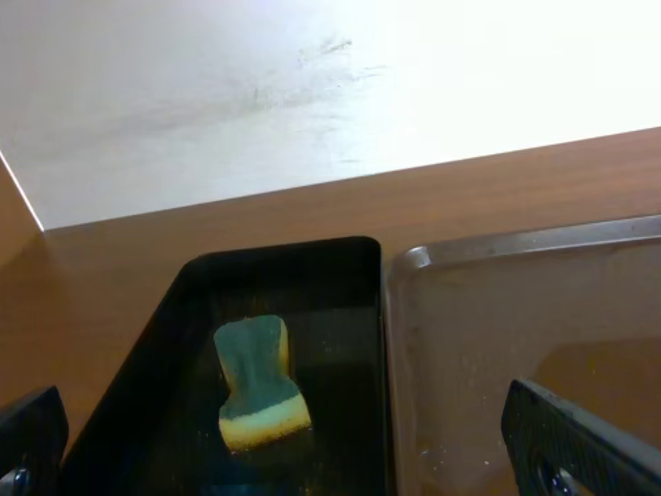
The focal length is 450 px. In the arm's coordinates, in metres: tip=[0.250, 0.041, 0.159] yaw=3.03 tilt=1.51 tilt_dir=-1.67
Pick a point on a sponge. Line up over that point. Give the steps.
Sponge: pixel (263, 412)
Going straight down, the gripper lands: below the image
Offset right in the image ≈ -0.051 m
Offset up in the image ≈ 0.132 m
Image right, in the arm's axes = (cos(yaw), sin(yaw)) = (cos(3.03), sin(3.03)) = (-0.994, 0.111)
Image up, in the arm's axes = (-sin(yaw), cos(yaw)) = (-0.111, -0.994)
Move = offset right × image right + offset up × image up = -0.051 × (-0.994, 0.111) + 0.132 × (-0.111, -0.994) = (0.036, -0.137) m
Target = tip + move = (0.250, 0.041) + (0.036, -0.137) = (0.286, -0.096) m
Distance to move = √(0.036² + (-0.137)²) = 0.142 m
Lined up to begin with (within 0.02 m)? 0.142 ≥ 0.02, so no
